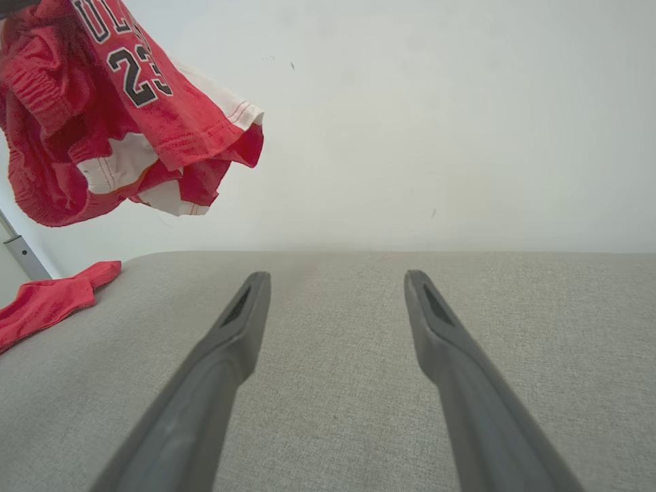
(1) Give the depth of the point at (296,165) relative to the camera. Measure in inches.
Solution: Estimated at 22.2 inches.
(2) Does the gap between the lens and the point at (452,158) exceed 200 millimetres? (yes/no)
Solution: Yes.
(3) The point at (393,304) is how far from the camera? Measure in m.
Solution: The camera is 0.312 metres from the point at (393,304).
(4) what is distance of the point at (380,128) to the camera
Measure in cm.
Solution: 48.9 centimetres.
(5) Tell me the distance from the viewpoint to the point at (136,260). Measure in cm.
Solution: Close to 60.6 centimetres.
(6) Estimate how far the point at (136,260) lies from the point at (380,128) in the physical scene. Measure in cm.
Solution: 47.1 centimetres
